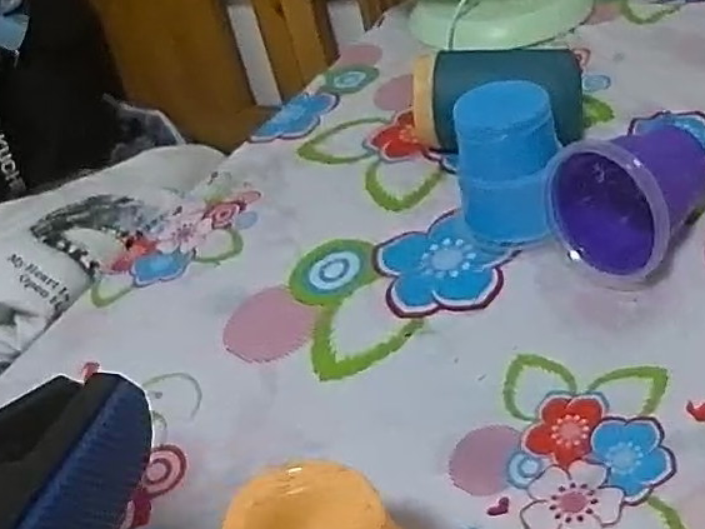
If the frame stays fixed, which way must the picture move to put the purple cup in the centre, right or left?
Answer: left
Of left or right, which half of the picture lacks the purple cup?
Answer: left
